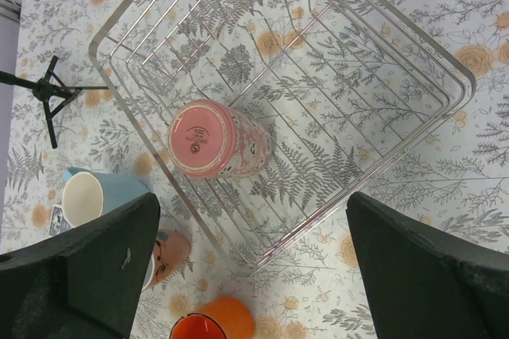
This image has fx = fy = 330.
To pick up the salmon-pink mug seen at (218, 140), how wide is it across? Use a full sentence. The physical width of the salmon-pink mug seen at (218, 140) comes out to 78 mm.
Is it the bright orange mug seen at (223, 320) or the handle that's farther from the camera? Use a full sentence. Of the bright orange mug seen at (223, 320) and the handle, the one with the larger depth is the handle.
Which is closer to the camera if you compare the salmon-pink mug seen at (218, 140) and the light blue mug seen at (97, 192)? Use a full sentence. In the comparison between the salmon-pink mug seen at (218, 140) and the light blue mug seen at (97, 192), the closer to the camera is the salmon-pink mug.
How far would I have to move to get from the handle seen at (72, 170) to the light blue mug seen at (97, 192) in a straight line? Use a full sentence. The 3D distance between the handle seen at (72, 170) and the light blue mug seen at (97, 192) comes to 78 mm.
